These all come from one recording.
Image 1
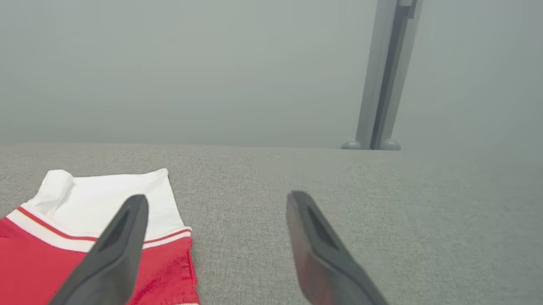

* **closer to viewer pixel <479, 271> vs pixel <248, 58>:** pixel <479, 271>
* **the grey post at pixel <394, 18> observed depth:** 65.2 centimeters
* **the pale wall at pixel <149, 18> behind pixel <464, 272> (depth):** 36.7 centimeters
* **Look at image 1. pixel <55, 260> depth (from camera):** 22.8 centimeters
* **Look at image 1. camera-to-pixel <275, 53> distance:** 67.0 centimeters
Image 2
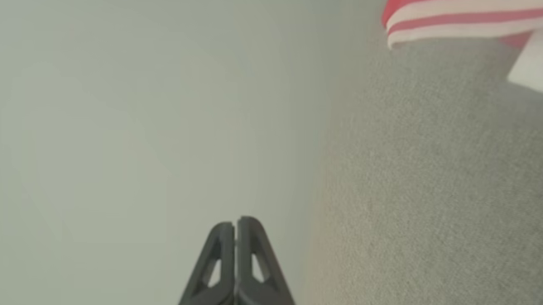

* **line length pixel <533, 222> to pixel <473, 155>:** 4.5 centimeters
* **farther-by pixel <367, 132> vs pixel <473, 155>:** 12.0 centimeters
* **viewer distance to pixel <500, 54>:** 19.5 centimeters
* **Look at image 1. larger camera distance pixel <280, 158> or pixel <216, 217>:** pixel <280, 158>
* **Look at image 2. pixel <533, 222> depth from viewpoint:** 17.1 centimeters
